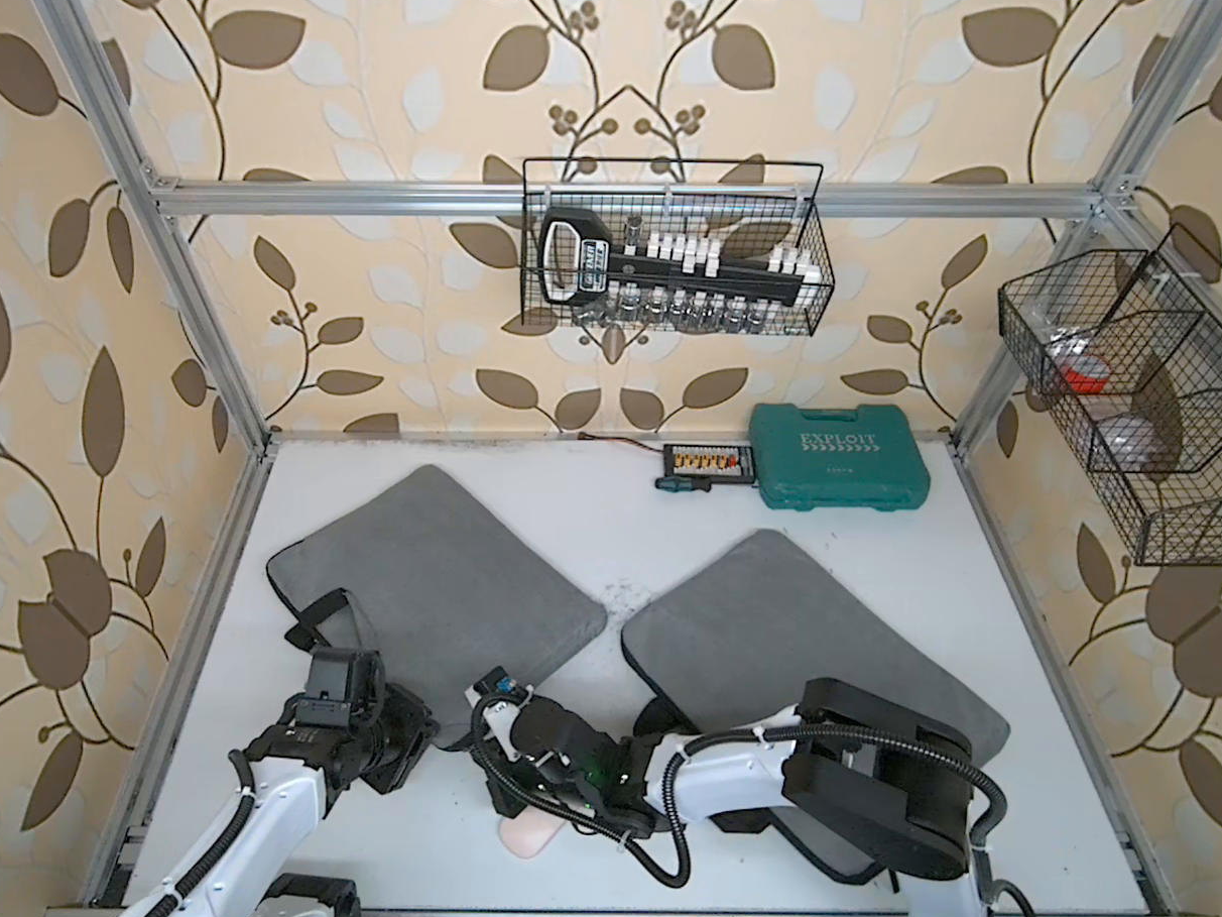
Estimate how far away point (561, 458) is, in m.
1.220
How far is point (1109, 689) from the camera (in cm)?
95.4
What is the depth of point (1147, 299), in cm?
83.9
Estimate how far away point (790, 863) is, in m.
0.821
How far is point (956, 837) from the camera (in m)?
0.483
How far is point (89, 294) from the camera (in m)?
0.845
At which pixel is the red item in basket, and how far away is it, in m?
(1084, 373), 0.823 m
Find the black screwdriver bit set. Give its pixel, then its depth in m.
(687, 467), 1.173 m
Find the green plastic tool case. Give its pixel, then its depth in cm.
(869, 458), 114.3 cm
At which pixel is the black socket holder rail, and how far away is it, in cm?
(578, 264), 86.8 cm
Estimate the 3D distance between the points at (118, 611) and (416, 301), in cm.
56.5
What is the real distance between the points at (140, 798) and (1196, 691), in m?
1.228
